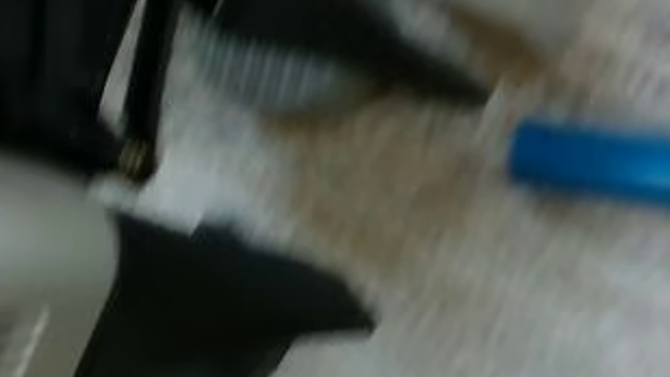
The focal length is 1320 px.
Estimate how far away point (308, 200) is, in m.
0.37
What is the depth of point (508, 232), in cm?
34.7
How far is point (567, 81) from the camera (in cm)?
34.1
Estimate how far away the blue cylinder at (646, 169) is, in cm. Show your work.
Real size ≈ 1.7 cm
Edge pixels: (643, 203), (651, 134)
Apparent size = √((651 - 643)² + (203 - 134)²) = 69 px
Depth = focal length × real size / apparent size = 1320 × 1.7 / 69 = 32.5 cm
